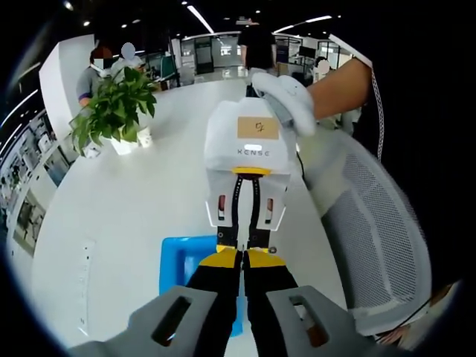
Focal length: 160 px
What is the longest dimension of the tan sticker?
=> 2.6 cm
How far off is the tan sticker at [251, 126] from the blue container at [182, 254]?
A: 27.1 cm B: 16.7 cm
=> A
